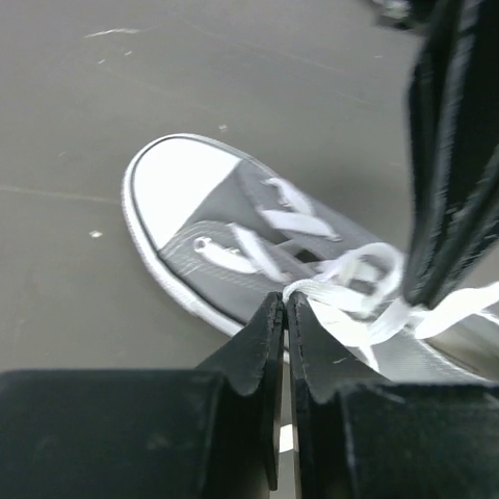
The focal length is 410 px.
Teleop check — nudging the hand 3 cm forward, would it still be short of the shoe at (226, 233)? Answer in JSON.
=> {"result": true}
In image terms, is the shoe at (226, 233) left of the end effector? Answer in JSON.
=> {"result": true}
